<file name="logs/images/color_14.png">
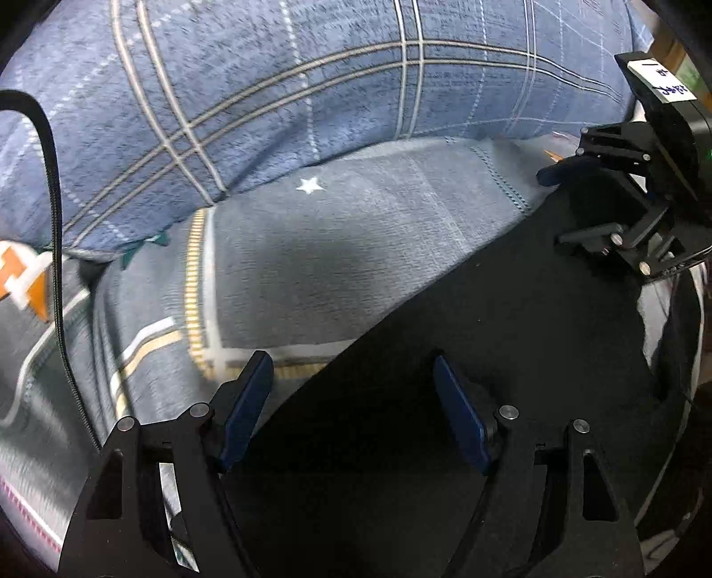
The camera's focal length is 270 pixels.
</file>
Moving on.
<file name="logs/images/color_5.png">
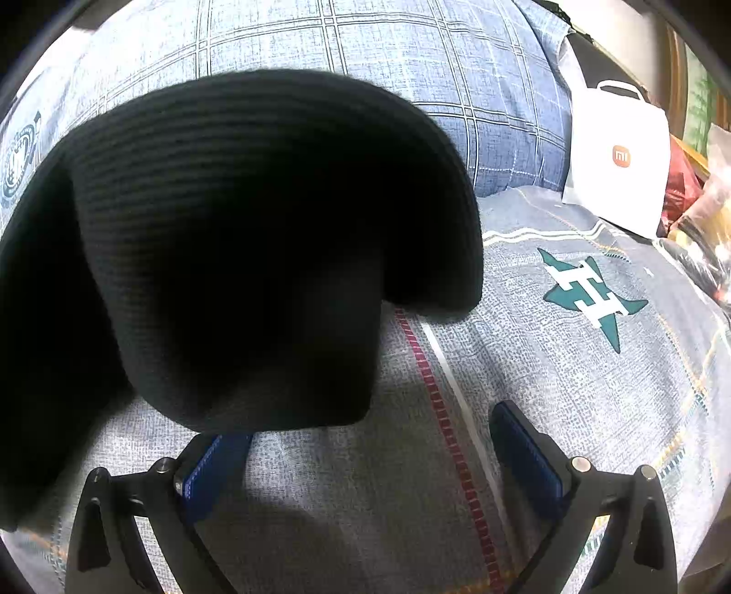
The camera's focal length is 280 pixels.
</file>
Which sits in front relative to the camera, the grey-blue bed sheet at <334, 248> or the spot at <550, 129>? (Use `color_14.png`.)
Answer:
The grey-blue bed sheet at <334, 248> is the nearer one.
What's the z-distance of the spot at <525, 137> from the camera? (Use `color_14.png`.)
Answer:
Roughly 23cm.
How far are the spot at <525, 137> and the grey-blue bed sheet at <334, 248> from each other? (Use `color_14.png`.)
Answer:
Straight line: 27cm.
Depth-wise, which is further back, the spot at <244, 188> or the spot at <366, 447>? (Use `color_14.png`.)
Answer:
The spot at <244, 188> is farther.
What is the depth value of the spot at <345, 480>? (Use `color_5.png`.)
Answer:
About 9cm from the camera.
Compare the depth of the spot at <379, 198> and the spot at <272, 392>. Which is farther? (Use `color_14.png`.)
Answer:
The spot at <379, 198> is farther.
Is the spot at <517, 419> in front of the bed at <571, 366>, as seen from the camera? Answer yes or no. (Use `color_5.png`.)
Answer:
Yes.
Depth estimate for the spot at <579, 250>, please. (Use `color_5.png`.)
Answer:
The spot at <579, 250> sits about 20cm away.
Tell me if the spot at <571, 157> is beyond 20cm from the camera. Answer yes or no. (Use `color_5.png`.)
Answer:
Yes.
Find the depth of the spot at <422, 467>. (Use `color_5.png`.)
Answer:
That's 9cm.
